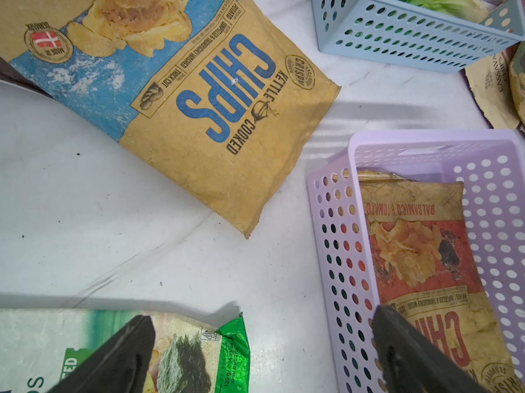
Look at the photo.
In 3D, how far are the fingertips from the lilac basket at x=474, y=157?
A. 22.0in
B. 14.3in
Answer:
B.
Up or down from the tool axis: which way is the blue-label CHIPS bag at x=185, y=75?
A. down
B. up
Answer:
B.
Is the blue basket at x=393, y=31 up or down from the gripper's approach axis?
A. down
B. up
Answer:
B.
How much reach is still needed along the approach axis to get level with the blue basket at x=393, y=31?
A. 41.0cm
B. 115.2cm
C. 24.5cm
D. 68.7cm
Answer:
C.
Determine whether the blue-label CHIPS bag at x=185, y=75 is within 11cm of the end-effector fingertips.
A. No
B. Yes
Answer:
A.
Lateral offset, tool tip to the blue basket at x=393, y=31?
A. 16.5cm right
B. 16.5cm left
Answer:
A.
